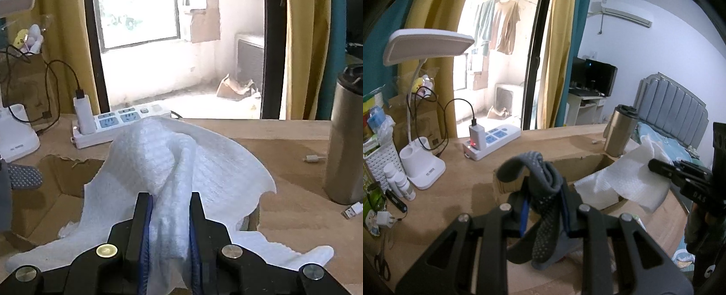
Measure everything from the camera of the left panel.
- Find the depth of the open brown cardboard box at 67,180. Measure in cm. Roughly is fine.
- ~33cm
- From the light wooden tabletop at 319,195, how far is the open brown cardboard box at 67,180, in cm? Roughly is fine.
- ~34cm
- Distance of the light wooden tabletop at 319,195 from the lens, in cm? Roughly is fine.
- ~32cm
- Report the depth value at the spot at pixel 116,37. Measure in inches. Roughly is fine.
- ~86in
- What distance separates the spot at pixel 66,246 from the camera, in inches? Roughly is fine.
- ~5in
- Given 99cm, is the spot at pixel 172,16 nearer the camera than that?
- no
